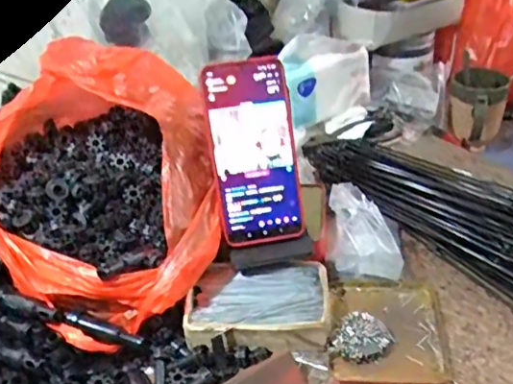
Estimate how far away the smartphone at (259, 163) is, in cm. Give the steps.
Edge pixels: (240, 60), (270, 242)
True size across the line of sight ≈ 16.8 cm
Size in pixels = √((270 − 240)² + (242 − 60)²) = 184 px
Focal length ≈ 540 px
Distance = focal length × true size / size in pixels = 540 × 16.8 / 184 = 49.3 cm
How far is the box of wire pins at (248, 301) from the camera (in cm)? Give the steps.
Edge pixels: (184, 310), (331, 305)
True size across the line of sight ≈ 13.5 cm
Size in pixels = √((331 − 184)² + (310 − 305)²) = 147 px
Distance = focal length × true size / size in pixels = 540 × 13.5 / 147 = 49.6 cm
